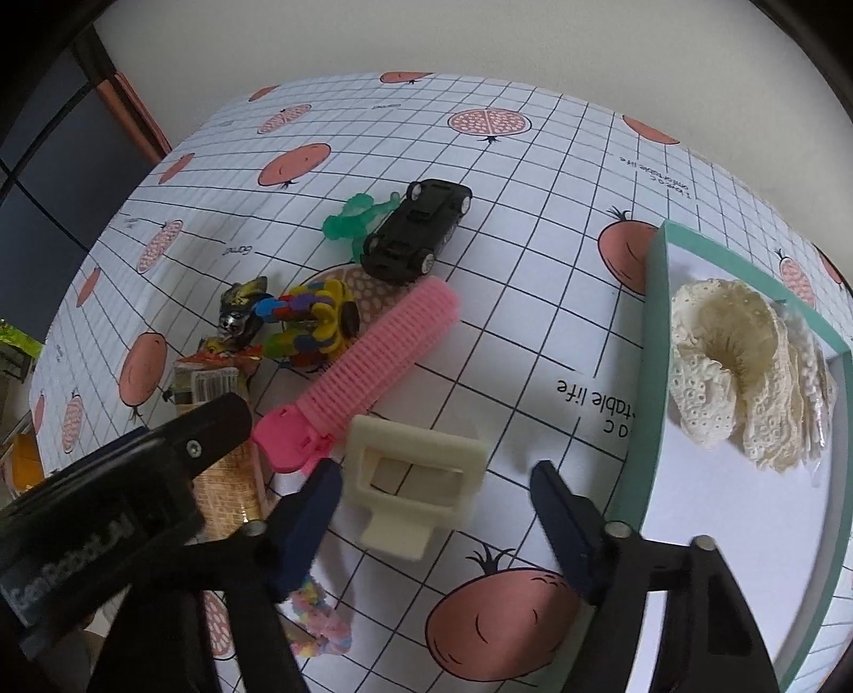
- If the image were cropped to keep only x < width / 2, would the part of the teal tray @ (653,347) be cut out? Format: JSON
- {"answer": "yes"}
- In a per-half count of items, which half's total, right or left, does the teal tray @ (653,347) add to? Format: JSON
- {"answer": "right"}
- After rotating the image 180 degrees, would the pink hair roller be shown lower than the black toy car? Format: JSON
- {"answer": "no"}
